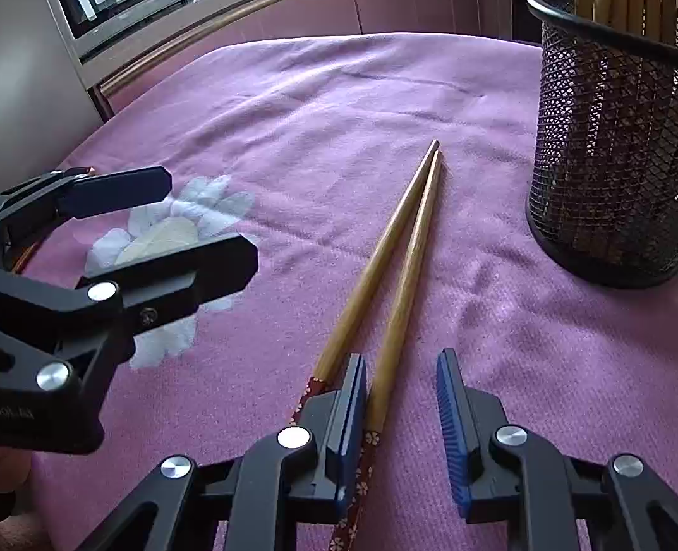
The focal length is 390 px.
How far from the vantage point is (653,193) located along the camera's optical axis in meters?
0.088

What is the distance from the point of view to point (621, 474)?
54 millimetres

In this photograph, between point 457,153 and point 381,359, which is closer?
point 381,359

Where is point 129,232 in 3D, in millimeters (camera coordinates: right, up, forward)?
(-138, 27, 226)

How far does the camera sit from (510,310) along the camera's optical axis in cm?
12.8

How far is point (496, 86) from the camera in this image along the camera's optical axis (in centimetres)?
23.0

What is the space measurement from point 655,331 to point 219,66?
472 millimetres

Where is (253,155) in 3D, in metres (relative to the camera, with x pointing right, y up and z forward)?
(-0.057, 0.076, 0.240)

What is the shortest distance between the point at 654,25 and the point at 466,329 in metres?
0.143

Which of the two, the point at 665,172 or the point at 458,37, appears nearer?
the point at 665,172

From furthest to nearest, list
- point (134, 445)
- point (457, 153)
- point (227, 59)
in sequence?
point (227, 59)
point (457, 153)
point (134, 445)

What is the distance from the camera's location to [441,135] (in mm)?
207

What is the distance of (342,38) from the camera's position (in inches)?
13.04

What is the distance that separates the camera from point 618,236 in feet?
0.353

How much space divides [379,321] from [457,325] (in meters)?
0.029

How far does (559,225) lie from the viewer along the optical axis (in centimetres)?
12.9

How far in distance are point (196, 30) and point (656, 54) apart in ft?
2.394

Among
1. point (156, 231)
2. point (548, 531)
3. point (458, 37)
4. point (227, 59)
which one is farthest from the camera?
point (227, 59)

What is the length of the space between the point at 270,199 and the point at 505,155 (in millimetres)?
128

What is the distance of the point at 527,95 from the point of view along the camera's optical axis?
216mm

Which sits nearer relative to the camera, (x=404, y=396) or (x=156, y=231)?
(x=404, y=396)

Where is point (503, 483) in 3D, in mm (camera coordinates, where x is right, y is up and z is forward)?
(31, -42, 64)

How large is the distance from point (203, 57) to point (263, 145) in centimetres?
30.7
